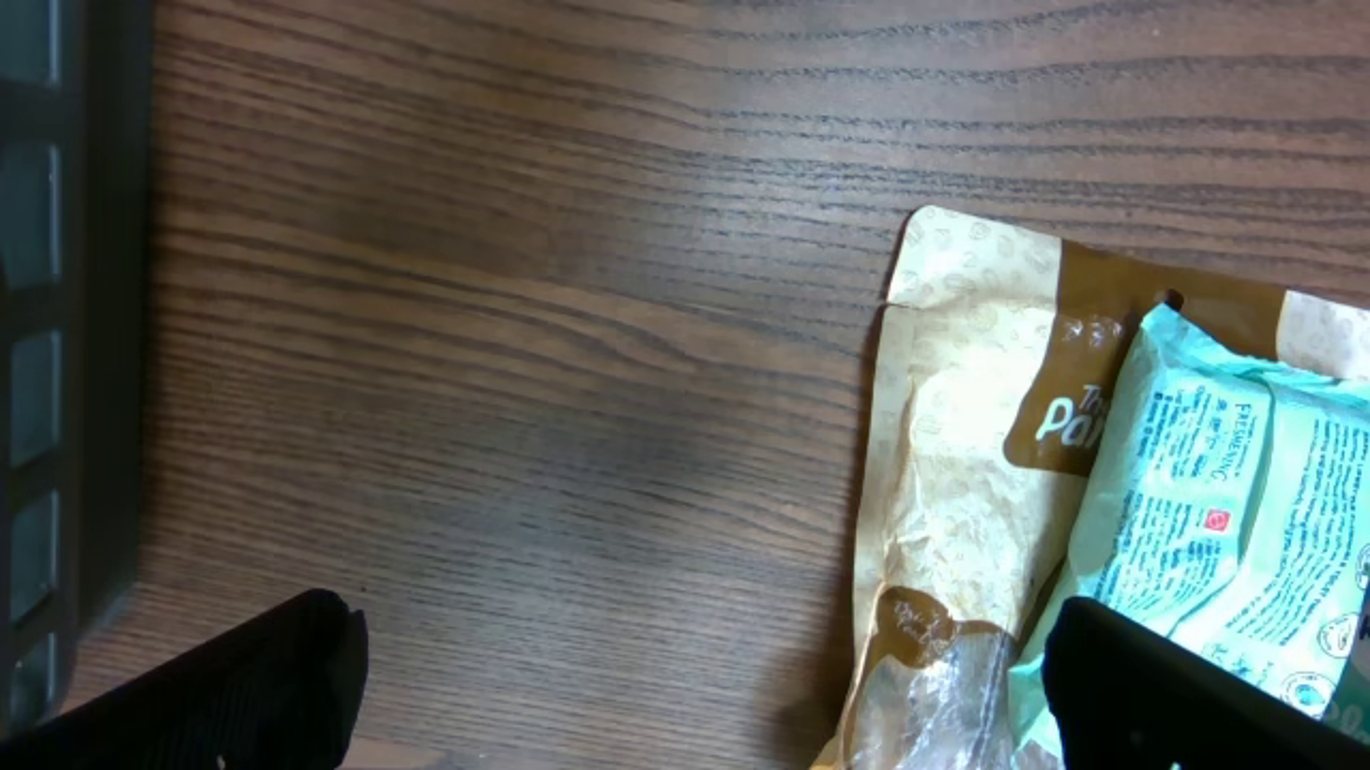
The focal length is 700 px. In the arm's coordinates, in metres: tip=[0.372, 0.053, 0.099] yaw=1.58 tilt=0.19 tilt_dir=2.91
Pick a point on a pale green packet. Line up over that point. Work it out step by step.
Pale green packet: at (1221, 535)
Going straight down, the gripper lands at: (666, 404)
Offset right in the picture ≈ 0.140 m
Offset up in the picture ≈ -0.023 m
Picture right, in the arm's axes = (cos(yaw), sin(yaw)) = (cos(1.58), sin(1.58)) = (-0.009, 1.000)
Picture up, in the arm's axes = (-sin(yaw), cos(yaw)) = (-1.000, -0.009)
Move = offset right × picture right + offset up × picture up = 0.140 × (-0.009, 1.000) + (-0.023) × (-1.000, -0.009) = (0.022, 0.140) m
New position = tip + move = (0.372, 0.053) + (0.022, 0.140) = (0.394, 0.193) m
Length of the move = √(0.022² + 0.140²) = 0.142 m
Already lined up (within 0.02 m)? 0.142 ≥ 0.02, so no
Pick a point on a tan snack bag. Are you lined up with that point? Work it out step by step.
Tan snack bag: at (1015, 309)
Going straight down, the gripper lands at: (666, 404)
Offset right in the picture ≈ 0.093 m
Offset up in the picture ≈ 0.029 m
Picture right, in the arm's axes = (cos(yaw), sin(yaw)) = (cos(1.58), sin(1.58)) = (-0.009, 1.000)
Picture up, in the arm's axes = (-sin(yaw), cos(yaw)) = (-1.000, -0.009)
Move = offset right × picture right + offset up × picture up = 0.093 × (-0.009, 1.000) + 0.029 × (-1.000, -0.009) = (-0.030, 0.093) m
New position = tip + move = (0.372, 0.053) + (-0.030, 0.093) = (0.342, 0.146) m
Length of the move = √((-0.030)² + 0.093²) = 0.098 m
Lined up (within 0.02 m)? 0.098 ≥ 0.02, so no
